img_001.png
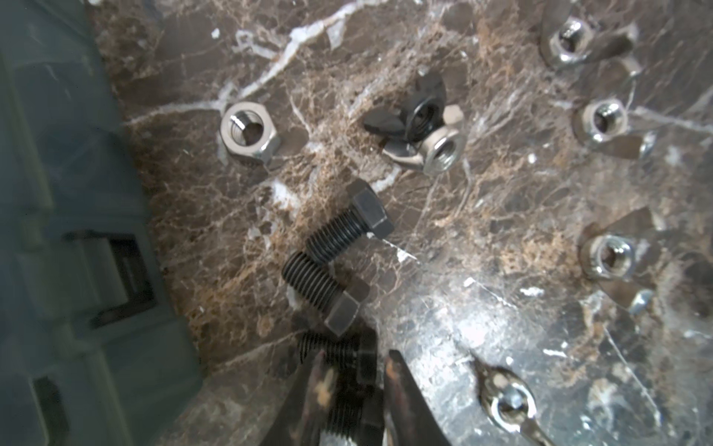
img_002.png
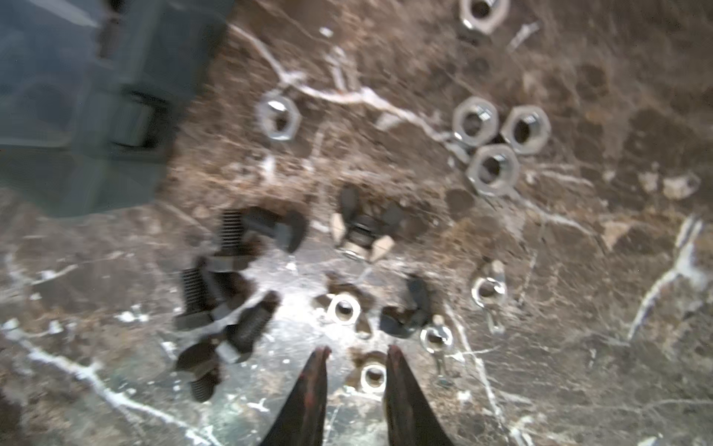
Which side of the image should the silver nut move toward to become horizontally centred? Left.
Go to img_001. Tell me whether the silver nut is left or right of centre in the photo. Left.
